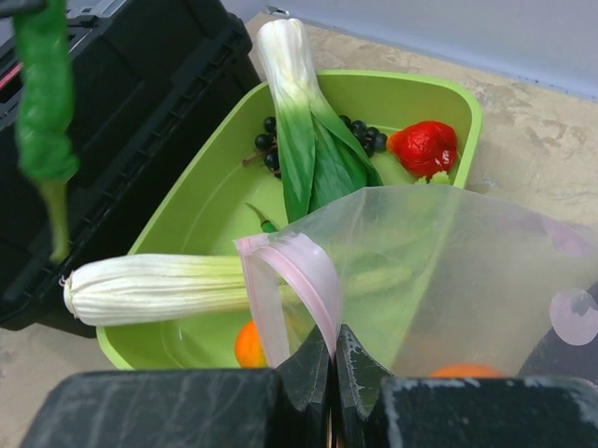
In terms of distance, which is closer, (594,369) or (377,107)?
(594,369)

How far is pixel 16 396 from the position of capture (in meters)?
0.47

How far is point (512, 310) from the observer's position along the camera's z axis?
11.86 inches

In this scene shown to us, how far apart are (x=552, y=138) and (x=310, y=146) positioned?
24.6 centimetres

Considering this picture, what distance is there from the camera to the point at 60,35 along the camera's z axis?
0.21 m

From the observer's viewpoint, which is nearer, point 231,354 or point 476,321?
point 476,321

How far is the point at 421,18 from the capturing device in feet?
1.68

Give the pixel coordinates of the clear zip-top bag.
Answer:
(497, 280)

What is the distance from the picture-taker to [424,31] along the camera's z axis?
52.5 cm

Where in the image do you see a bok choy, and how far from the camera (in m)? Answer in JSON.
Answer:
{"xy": [305, 140], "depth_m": 0.384}

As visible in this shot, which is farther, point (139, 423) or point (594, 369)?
point (594, 369)

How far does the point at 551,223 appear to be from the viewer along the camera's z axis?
1.109 feet

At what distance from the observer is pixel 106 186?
1.359ft

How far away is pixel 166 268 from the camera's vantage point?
36.4 cm

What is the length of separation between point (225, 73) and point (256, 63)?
0.568ft

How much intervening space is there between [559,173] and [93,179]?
1.471 ft

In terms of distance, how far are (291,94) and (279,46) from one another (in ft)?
0.18

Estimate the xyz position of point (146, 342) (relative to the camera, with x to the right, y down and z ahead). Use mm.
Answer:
(-142, 111, 392)

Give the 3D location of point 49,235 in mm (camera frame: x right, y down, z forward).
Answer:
(-226, 11, 391)

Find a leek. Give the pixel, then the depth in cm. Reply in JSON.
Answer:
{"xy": [155, 287], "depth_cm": 35.4}
